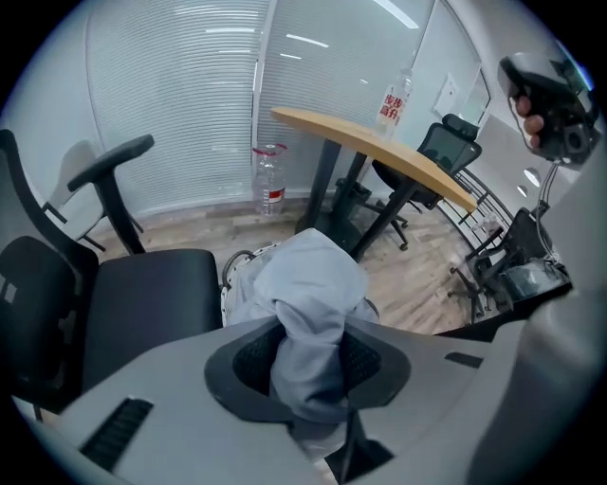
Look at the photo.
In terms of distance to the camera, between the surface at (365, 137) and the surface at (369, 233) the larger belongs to the surface at (369, 233).
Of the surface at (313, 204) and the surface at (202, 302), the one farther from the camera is the surface at (313, 204).
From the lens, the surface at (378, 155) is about 233 mm away.
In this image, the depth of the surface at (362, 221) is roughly 1340 mm.
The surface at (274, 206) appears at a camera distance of 1029 mm.
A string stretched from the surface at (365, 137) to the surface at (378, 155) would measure 71 mm.
